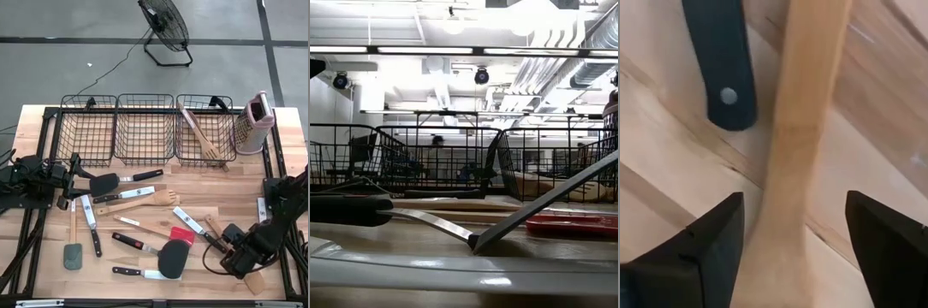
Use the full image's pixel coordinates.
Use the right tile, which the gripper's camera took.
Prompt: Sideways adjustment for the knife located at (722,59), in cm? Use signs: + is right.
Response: -3.1

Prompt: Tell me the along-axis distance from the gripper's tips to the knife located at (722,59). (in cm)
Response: 2.4

